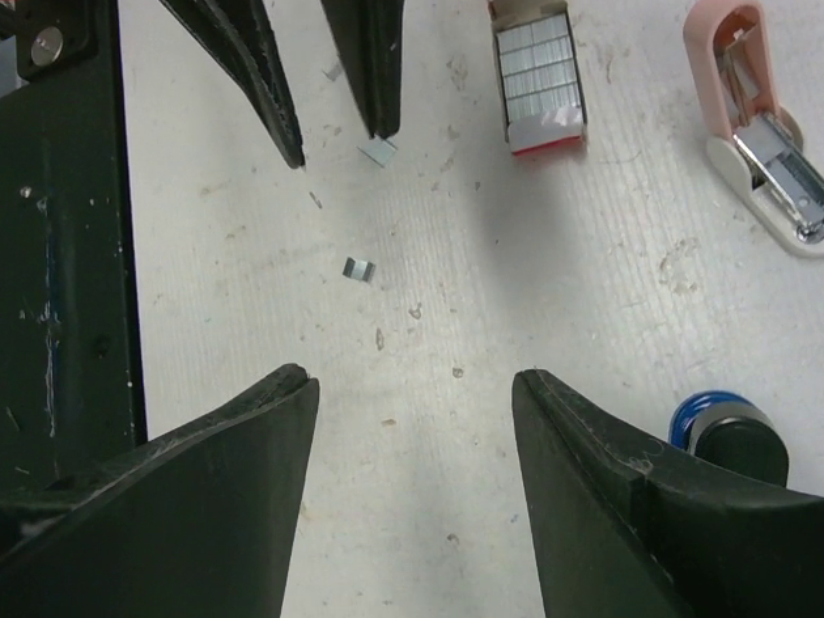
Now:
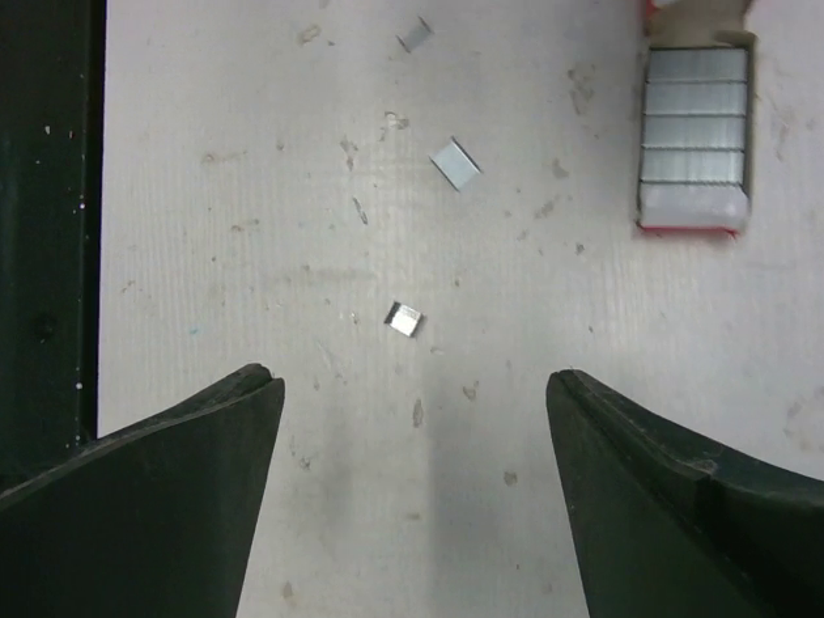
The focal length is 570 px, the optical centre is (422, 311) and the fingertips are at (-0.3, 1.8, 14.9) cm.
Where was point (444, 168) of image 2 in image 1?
[371, 153]
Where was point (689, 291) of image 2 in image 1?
[563, 193]
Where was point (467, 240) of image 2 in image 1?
[395, 200]
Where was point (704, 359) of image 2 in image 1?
[585, 242]
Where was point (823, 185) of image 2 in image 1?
[646, 92]
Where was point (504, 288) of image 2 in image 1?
[427, 228]
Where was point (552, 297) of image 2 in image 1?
[464, 225]
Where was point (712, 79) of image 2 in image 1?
[544, 39]
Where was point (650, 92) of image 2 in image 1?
[503, 60]
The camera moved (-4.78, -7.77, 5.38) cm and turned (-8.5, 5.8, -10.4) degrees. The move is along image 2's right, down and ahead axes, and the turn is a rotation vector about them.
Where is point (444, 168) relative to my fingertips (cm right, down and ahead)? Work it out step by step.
In image 1: (371, 153)
Lens distortion: small
Corrected for the turn = (371, 153) rotated by (8.5, -5.8, 10.4) degrees = (347, 42)
Parallax in y = 42 - 168 = -126 px
Pixels from centre = 42 - 311 = -269 px
Depth = (focal length * move down - pixels from centre * move ahead) / parallax = (570 * (-7.77) - (-269) * 5.38) / (-126) = (-4428.9 - (-1447.22)) / (-126) = -2981.68 / (-126) = 23.7 cm
Right of the camera = (x - centre x) * depth / focal length = (444 - 422) * 23.7 / 570 = 0.9 cm
Down from the camera = (y - centre y) * depth / focal length = (168 - 311) * 23.7 / 570 = -5.9 cm
From the fingertips = (right, down, depth) - fingertips = (0.9, -5.9, 23.7) - (-0.3, 1.8, 14.9) = (1.2, -7.7, 8.8) cm
Is that point where the fingertips would close? no
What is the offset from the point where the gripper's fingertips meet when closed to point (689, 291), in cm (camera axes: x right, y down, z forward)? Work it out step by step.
In image 1: (563, 193)
Lens distortion: small
Corrected for the turn = (563, 193) rotated by (8.5, -5.8, 10.4) degrees = (534, 129)
Parallax in y = 129 - 291 = -162 px
Pixels from centre = 129 - 311 = -182 px
Depth = (focal length * move down - pixels from centre * move ahead) / parallax = (570 * (-7.77) - (-182) * 5.38) / (-162) = (-4428.9 - (-979.16)) / (-162) = -3449.74 / (-162) = 21.3 cm
Right of the camera = (x - centre x) * depth / focal length = (689 - 422) * 21.3 / 570 = 10.0 cm
Down from the camera = (y - centre y) * depth / focal length = (291 - 311) * 21.3 / 570 = -0.7 cm
From the fingertips = (right, down, depth) - fingertips = (10.0, -0.7, 21.3) - (-0.3, 1.8, 14.9) = (10.3, -2.5, 6.4) cm
Is that point where the fingertips would close? no
